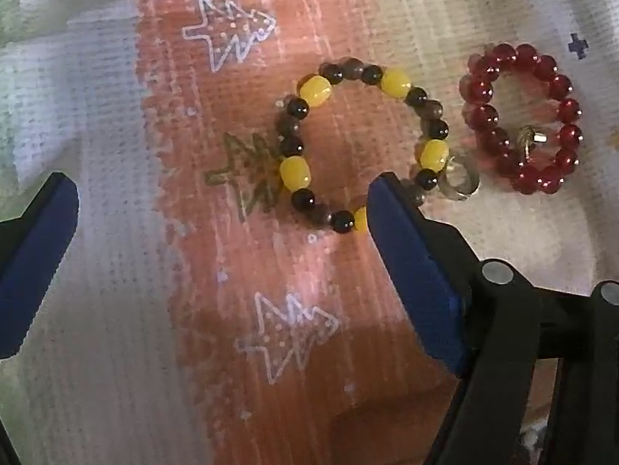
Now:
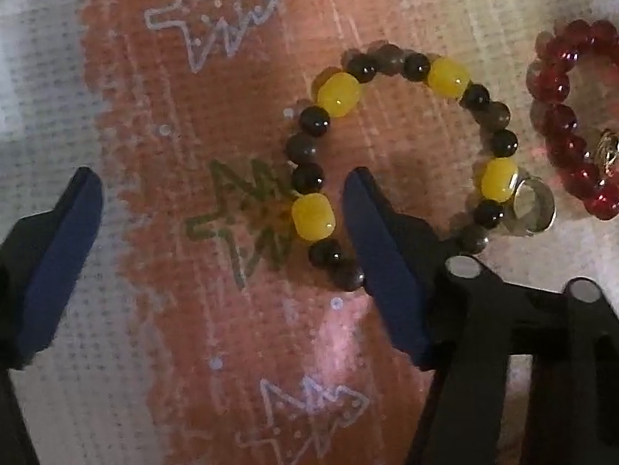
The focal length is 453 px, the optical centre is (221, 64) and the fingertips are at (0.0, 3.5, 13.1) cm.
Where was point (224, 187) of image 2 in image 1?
[233, 150]
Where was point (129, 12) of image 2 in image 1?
[170, 27]
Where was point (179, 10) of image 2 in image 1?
[206, 28]
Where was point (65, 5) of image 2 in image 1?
[125, 19]
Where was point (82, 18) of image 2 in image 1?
[137, 28]
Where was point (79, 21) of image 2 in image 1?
[135, 31]
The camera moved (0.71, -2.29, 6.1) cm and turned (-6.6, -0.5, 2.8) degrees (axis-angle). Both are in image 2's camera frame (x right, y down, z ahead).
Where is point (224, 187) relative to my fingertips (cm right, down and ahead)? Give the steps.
In image 1: (233, 150)
Lens distortion: small
Corrected for the turn = (233, 150) rotated by (6.6, 0.5, -2.8) degrees = (240, 96)
Shift in y = 96 - 187 = -91 px
Pixels from centre = 96 - 64 = 32 px
Depth = (focal length * move down - pixels from centre * move ahead) / shift = (453 * (-2.29) - 32 * 6.1) / (-91) = (-1037.37 - 195.2) / (-91) = -1232.57 / (-91) = 13.5 cm
Right of the camera = (x - centre x) * depth / focal length = (224 - 221) * 13.5 / 453 = 0.1 cm
Down from the camera = (y - centre y) * depth / focal length = (187 - 64) * 13.5 / 453 = 3.7 cm
From the fingertips = (right, down, depth) - fingertips = (0.1, 3.7, 13.5) - (0.0, 3.5, 13.1) = (0.1, 0.2, 0.4) cm
Would the fingertips close on that exact spot? yes
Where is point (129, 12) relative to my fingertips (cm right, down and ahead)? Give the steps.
In image 1: (170, 27)
Lens distortion: small
Corrected for the turn = (170, 27) rotated by (6.6, 0.5, -2.8) degrees = (170, -24)
Shift in x = 170 - 129 = 41 px
Pixels from centre = 170 - 221 = -51 px
Depth = (focal length * move right - pixels from centre * move ahead) / shift = (453 * 0.71 - (-51) * 6.1) / 41 = (321.63 - (-311.1)) / 41 = 632.73 / 41 = 15.4 cm
Right of the camera = (x - centre x) * depth / focal length = (129 - 221) * 15.4 / 453 = -3.1 cm
Down from the camera = (y - centre y) * depth / focal length = (12 - 64) * 15.4 / 453 = -1.8 cm
From the fingertips = (right, down, depth) - fingertips = (-3.1, -1.8, 15.4) - (0.0, 3.5, 13.1) = (-3.1, -5.3, 2.3) cm
Would the fingertips close on that exact spot? no
